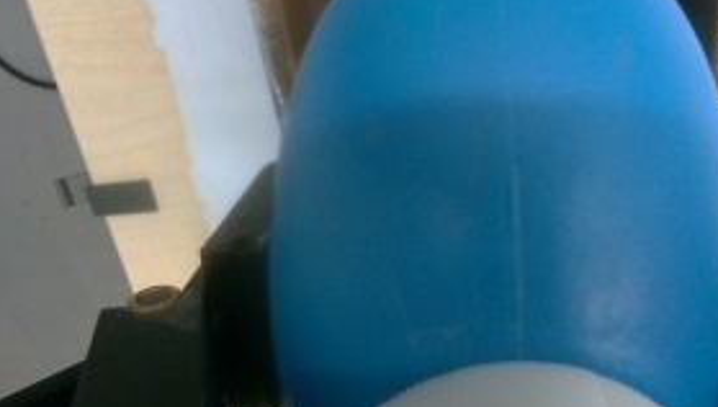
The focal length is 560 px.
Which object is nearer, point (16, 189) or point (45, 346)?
point (16, 189)

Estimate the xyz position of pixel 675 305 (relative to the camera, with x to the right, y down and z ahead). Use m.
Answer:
(0.037, 0.012, 0.062)

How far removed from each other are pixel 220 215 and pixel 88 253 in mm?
995

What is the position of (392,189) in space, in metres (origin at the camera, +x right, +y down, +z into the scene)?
(0.004, -0.002, 0.067)

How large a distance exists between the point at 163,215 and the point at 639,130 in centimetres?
34.3

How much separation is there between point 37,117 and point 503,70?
1227 mm

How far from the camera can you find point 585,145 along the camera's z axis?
0.207 feet

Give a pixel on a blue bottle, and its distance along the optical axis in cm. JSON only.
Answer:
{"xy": [508, 204], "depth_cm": 6.3}

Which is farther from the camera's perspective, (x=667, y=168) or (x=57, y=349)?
(x=57, y=349)

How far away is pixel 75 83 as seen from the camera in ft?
1.13

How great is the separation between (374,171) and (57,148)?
3.981ft

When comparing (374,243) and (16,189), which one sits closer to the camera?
(374,243)

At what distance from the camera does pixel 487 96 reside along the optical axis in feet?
0.21

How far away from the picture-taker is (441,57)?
6.8cm

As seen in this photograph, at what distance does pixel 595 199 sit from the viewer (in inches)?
2.45

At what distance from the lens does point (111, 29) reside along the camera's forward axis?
32.4 cm

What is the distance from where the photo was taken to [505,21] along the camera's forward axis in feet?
0.22

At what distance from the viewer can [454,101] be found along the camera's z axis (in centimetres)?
6.6
